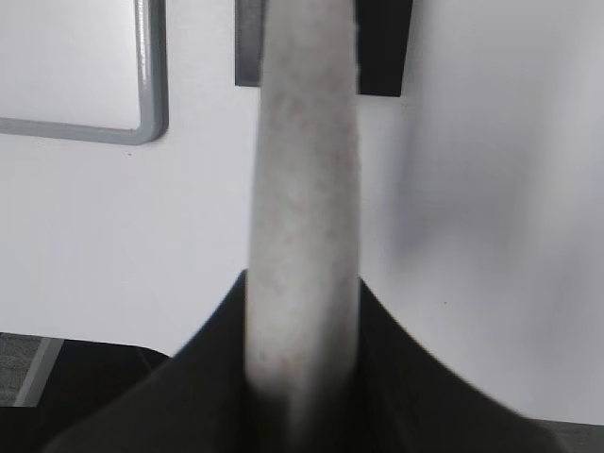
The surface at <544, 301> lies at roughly 259 mm from the camera.
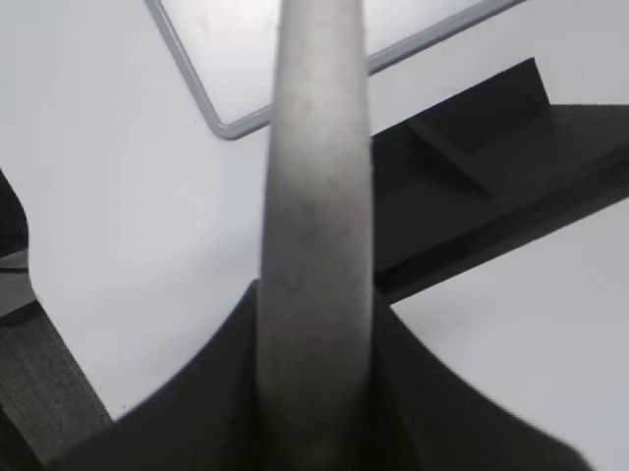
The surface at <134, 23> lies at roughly 280 mm from the camera.
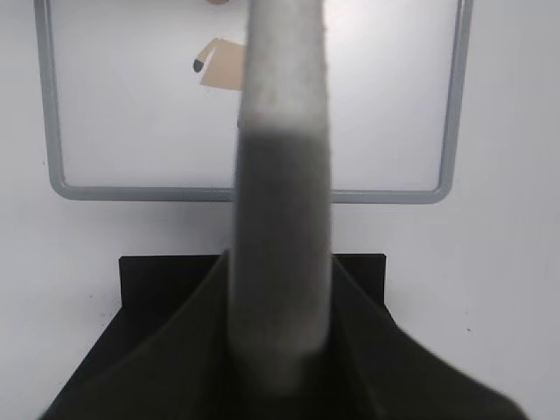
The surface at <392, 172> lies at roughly 242 mm from the camera.
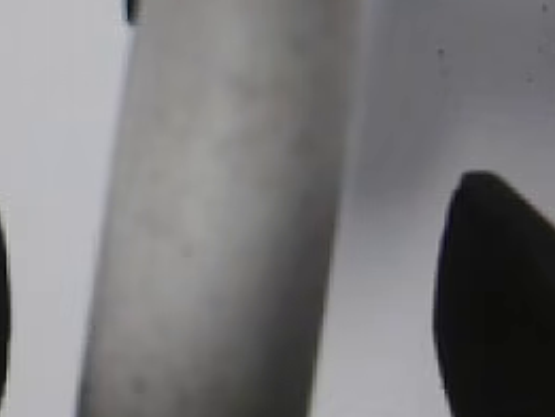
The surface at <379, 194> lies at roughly 241 mm from the camera.
